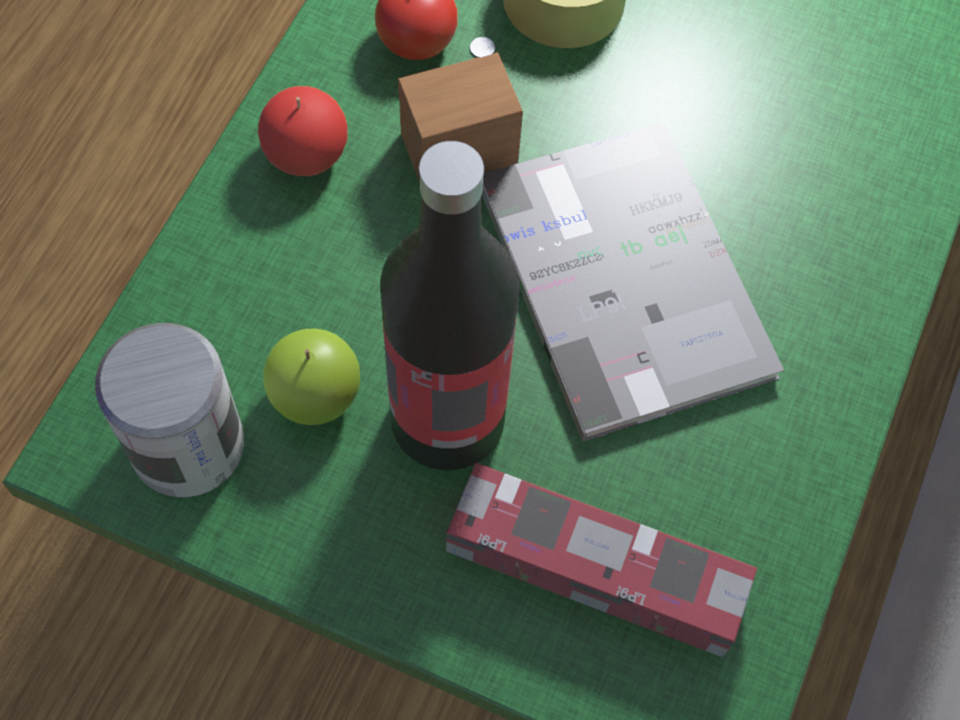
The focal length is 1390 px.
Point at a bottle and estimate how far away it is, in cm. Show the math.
Position in the image: (449, 319)
Edges: (381, 305), (517, 305)
Span in pixels = 517 - 381 = 136 px
True span ~ 7.3 cm
Depth = focal length * true span / span in pixels = 1390 * 7.3 / 136 = 74.6 cm
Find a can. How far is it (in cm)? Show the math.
Position in the image: (171, 409)
Edges: (117, 437), (226, 382)
Span in pixels = sqrt((226 - 117)**2 + (437 - 382)**2) = 122 px
True span ~ 7.0 cm
Depth = focal length * true span / span in pixels = 1390 * 7.0 / 122 = 79.8 cm
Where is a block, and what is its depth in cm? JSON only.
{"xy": [462, 111], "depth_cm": 95.1}
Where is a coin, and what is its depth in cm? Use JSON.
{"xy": [482, 47], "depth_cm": 105.3}
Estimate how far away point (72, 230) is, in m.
1.68
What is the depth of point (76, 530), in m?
1.52
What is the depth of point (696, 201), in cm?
98.6
